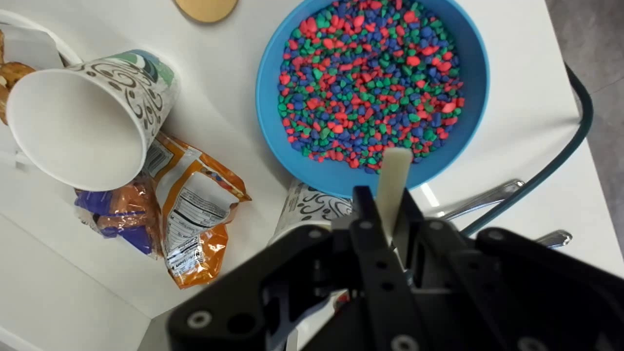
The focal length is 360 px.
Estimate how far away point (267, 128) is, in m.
0.288
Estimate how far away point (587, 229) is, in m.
0.417
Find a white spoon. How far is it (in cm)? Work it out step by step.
Location: (393, 180)
Edges: (377, 191), (401, 197)
Apparent span = √((401 - 377)² + (197 - 191)²) = 25 px
Actual span ≈ 1.1 cm
Distance from the camera = focal length · actual span / apparent span = 360 · 1.1 / 25 = 15.8 cm
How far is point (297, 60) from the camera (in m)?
0.281
